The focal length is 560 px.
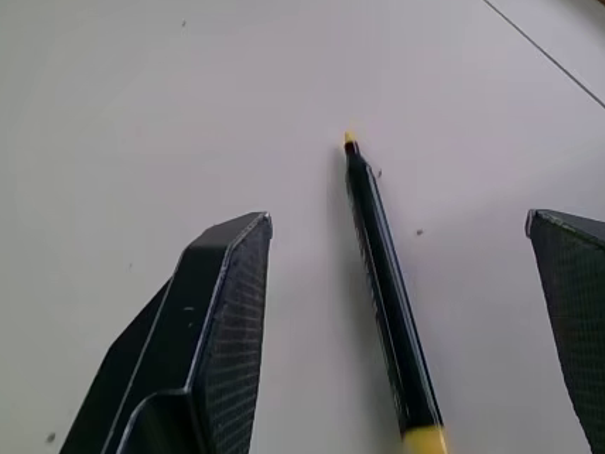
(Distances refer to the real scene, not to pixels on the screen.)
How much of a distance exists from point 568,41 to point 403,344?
192 mm

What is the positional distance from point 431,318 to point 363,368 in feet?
0.086

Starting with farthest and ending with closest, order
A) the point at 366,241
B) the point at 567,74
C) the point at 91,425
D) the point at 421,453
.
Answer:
the point at 567,74, the point at 366,241, the point at 421,453, the point at 91,425

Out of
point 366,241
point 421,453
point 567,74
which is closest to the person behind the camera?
point 421,453

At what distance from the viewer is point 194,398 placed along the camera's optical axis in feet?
0.202

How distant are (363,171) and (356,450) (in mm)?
89

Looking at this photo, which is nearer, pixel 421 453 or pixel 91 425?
pixel 91 425

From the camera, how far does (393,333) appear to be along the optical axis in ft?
0.505

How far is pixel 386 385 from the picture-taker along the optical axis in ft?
0.506

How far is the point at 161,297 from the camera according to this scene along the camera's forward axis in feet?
0.238

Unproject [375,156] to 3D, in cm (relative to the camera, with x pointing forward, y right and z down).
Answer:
(20.9, 2.7, -2.7)

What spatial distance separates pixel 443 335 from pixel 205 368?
112 mm

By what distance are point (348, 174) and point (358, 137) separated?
0.028 meters

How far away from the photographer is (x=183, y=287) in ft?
0.240

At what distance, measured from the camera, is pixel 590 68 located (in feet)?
0.820

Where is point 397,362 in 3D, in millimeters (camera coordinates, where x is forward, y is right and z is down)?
(149, 26, 36)

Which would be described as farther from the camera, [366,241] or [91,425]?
[366,241]

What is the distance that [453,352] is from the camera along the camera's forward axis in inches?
6.28

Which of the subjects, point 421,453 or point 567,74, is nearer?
point 421,453

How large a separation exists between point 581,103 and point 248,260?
20.8 cm

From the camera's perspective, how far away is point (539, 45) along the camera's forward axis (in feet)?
0.849

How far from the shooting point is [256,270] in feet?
0.300

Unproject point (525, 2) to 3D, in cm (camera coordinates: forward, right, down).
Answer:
(27.7, 11.5, -11.6)
